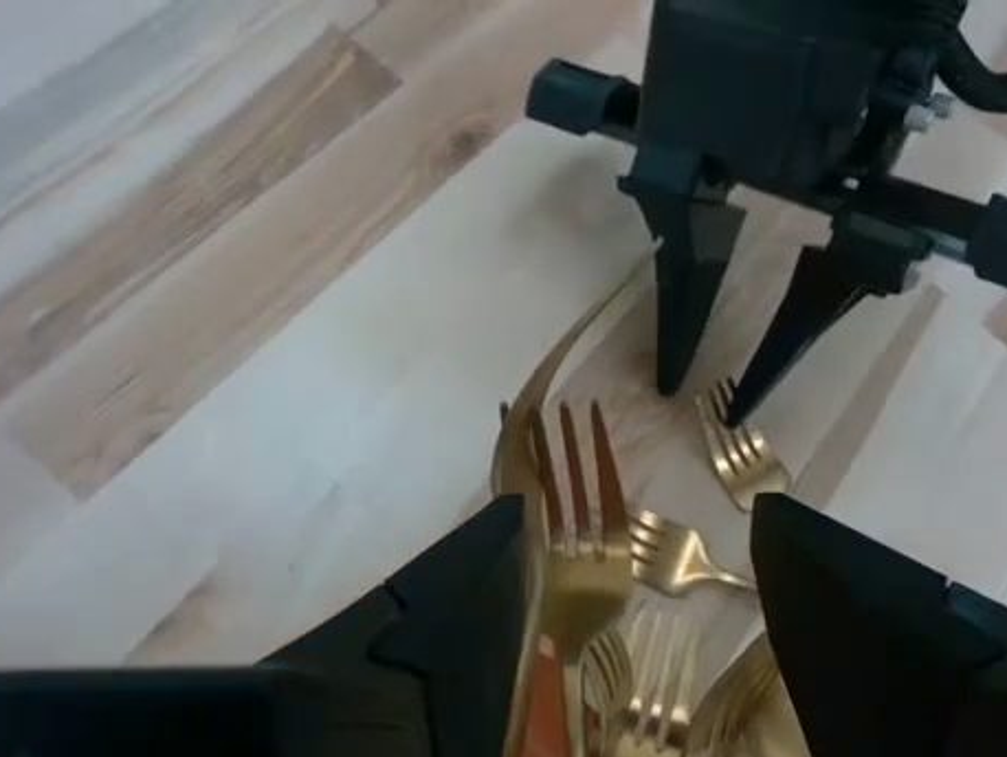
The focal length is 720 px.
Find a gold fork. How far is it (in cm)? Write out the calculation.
Position in the image: (673, 564)
Opposite edges: (677, 594), (701, 537)
Size in pixels = √((701 − 677)² + (594 − 537)²) = 62 px
True size ≈ 2.2 cm
Depth = focal length × true size ÷ size in pixels = 720 × 2.2 ÷ 62 = 25.5 cm
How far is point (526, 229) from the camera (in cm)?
28.2
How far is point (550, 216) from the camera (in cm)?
28.6
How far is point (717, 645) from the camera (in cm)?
24.7
